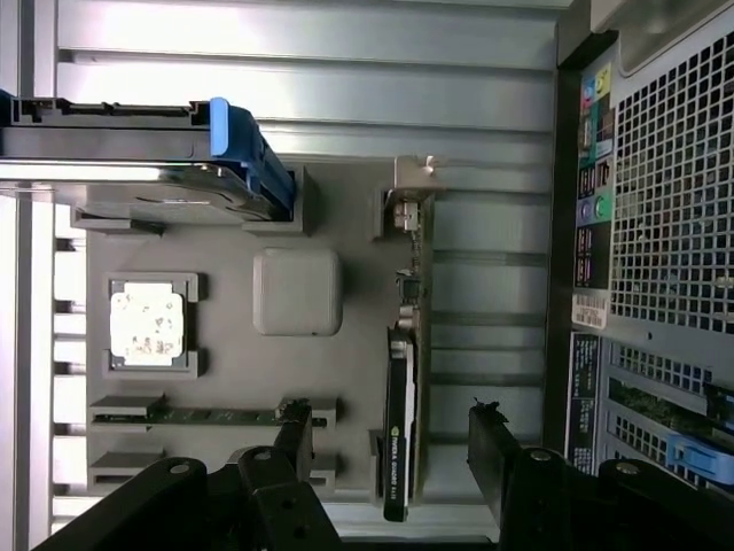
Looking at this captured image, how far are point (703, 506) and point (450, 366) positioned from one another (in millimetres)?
213

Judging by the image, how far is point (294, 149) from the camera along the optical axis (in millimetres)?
289

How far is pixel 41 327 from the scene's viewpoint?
0.945 ft

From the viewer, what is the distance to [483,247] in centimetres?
29.2

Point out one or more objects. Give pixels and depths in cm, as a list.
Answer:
- gpu (407, 344): 21.5 cm
- tray (344, 229): 28.5 cm

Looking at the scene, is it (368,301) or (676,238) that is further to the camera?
(368,301)

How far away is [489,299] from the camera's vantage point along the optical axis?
293mm

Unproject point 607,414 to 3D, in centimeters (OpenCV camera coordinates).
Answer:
(14.5, 8.0, 26.9)

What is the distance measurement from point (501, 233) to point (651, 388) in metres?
0.121

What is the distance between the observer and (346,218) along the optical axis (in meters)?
0.285

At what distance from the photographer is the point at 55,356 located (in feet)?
0.947

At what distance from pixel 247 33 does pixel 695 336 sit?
29.3 centimetres

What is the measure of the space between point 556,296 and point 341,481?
179 mm

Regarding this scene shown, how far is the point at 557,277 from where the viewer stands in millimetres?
278

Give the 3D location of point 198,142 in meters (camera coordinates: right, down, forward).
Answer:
(-0.050, -0.041, 0.134)

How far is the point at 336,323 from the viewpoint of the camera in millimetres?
148

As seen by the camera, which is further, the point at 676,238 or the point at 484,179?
the point at 484,179

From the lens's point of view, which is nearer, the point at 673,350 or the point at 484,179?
the point at 673,350
